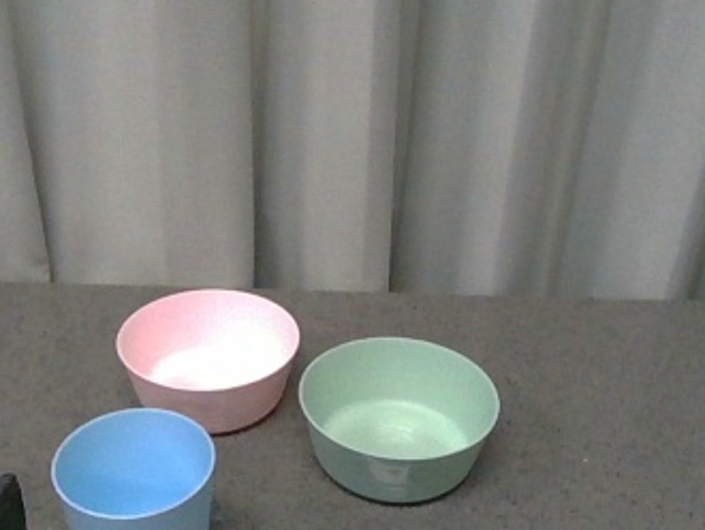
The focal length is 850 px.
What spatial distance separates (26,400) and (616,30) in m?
0.512

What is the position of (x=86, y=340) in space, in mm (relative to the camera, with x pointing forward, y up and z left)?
(630, -58, 202)

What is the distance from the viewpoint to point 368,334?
664 millimetres

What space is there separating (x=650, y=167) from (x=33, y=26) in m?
0.486

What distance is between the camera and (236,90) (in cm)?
62.7

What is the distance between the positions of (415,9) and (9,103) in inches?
12.20

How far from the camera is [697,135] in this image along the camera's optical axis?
2.207ft

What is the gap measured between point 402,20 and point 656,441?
34.1cm

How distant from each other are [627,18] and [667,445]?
319mm

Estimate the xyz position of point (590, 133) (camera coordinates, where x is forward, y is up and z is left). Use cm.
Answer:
(71.0, 10.6, -19.1)

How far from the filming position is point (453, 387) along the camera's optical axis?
1.803 feet

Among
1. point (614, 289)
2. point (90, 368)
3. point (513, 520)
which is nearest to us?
point (513, 520)

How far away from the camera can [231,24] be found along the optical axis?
603 millimetres

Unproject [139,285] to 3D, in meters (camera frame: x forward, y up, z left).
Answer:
(0.704, -0.017, 0.179)

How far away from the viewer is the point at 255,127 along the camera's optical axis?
26.13 inches

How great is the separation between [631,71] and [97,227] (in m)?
0.437

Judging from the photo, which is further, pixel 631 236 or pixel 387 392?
pixel 631 236

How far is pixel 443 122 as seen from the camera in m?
0.685

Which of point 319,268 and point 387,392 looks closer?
point 387,392

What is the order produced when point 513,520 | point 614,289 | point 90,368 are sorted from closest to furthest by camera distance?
point 513,520, point 90,368, point 614,289

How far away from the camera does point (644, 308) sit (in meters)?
0.721

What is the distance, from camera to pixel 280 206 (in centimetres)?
69.7
